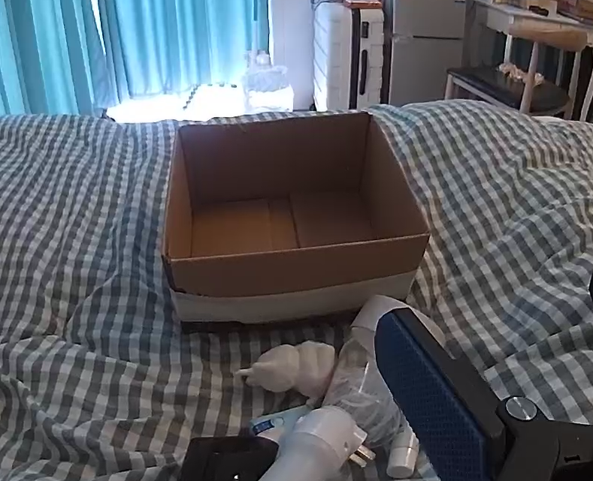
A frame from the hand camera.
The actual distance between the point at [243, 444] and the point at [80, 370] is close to 154 mm.
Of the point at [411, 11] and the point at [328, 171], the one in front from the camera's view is the point at [328, 171].
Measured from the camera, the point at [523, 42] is 1783 mm away.
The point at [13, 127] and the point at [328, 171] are 522 mm apart.
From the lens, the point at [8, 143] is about 600 mm away.
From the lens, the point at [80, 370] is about 335 mm away.
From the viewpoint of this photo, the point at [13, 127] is 640 mm away.
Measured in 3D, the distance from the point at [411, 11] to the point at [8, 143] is 1754 mm.
